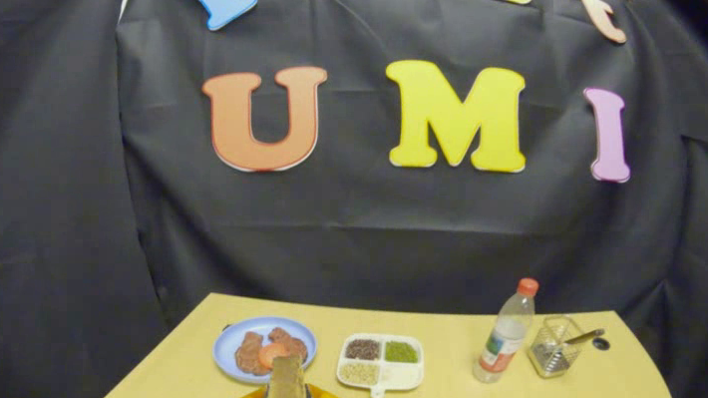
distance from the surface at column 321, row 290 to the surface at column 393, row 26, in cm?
~83.9 cm

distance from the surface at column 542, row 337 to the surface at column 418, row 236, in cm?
~42.6 cm

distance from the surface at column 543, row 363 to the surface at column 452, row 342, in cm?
~22.0 cm

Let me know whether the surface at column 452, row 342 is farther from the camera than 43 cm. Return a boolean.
true

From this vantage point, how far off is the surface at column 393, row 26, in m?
~0.718 m

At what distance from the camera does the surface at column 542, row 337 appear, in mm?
~506 mm

